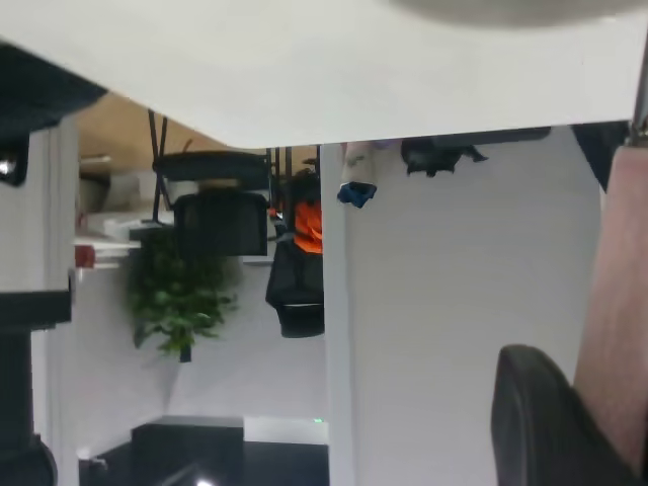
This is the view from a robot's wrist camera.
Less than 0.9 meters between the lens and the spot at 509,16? Yes
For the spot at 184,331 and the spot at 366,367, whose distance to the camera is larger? Of the spot at 184,331 and the spot at 366,367, the more distant from the viewpoint is the spot at 184,331.
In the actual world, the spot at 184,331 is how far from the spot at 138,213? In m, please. The distance of the spot at 184,331 from the spot at 138,213 is about 1.19 meters.
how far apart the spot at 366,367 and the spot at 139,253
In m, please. The distance from the spot at 366,367 to the spot at 139,253 is 3.09 meters.
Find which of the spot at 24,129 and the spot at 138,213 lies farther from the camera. Of the spot at 24,129 and the spot at 138,213, the one with the larger depth is the spot at 138,213.
